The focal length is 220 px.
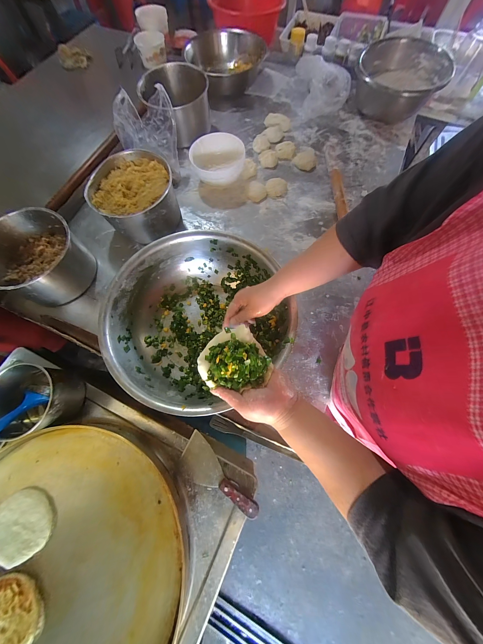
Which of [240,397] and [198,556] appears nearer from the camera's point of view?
[240,397]

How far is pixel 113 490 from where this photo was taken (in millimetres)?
469

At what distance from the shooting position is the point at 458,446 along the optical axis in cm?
16.6

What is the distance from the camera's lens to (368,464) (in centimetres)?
27.7

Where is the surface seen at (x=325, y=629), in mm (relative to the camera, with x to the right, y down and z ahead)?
(348, 1270, 900)

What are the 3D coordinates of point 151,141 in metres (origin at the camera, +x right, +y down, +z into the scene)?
(-0.246, -0.496, 0.599)

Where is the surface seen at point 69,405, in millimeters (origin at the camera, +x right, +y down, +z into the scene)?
(-422, 205, 536)

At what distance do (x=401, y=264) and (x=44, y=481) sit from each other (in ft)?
2.545

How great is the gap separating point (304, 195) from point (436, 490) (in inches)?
28.52

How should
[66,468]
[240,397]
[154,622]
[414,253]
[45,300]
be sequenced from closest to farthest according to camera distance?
[414,253] → [240,397] → [154,622] → [66,468] → [45,300]

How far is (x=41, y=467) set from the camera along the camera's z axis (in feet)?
1.580

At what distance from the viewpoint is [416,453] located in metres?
0.206

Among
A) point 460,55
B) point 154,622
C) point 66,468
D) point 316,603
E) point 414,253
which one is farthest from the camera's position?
point 316,603

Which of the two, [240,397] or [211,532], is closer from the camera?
[240,397]

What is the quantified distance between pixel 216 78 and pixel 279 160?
1.172 ft

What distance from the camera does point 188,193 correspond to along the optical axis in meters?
0.677

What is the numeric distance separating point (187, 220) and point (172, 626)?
0.897 meters

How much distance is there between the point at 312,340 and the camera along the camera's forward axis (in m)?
0.527

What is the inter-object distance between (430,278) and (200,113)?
2.691ft

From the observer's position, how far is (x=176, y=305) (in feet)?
1.829

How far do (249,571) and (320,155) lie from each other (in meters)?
1.678

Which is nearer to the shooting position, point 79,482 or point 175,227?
point 79,482

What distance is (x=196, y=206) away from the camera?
0.659 meters
